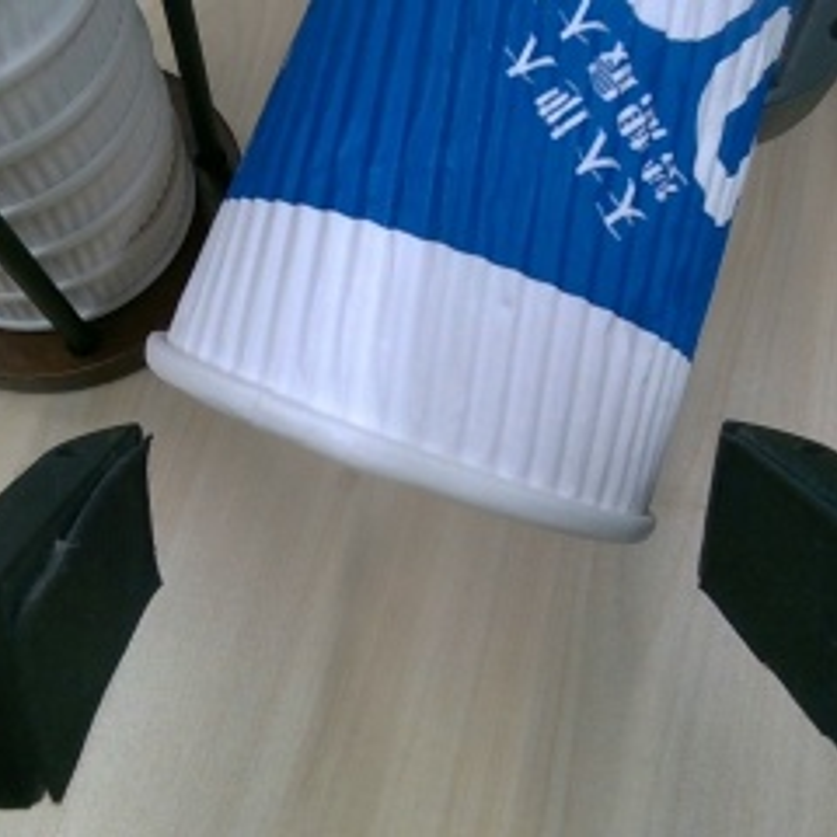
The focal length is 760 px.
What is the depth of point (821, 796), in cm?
17.2
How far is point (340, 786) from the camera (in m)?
0.172
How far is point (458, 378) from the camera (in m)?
0.075
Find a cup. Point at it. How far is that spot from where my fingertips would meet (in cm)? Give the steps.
Where the fingertips would meet: pixel (421, 469), depth ≈ 11.4 cm
Cup: pixel (441, 315), depth ≈ 7.5 cm
Ahead = object depth - fingertip depth = 7.5 - 11.4 = -3.9 cm
Right of the fingertips ≈ -0.1 cm
Down from the fingertips ≈ -1.8 cm
Total distance = sqrt(ahead^2 + right^2 + down^2) = sqrt((-3.9)^2 + (-0.1)^2 + (-1.8)^2) = 4.3 cm
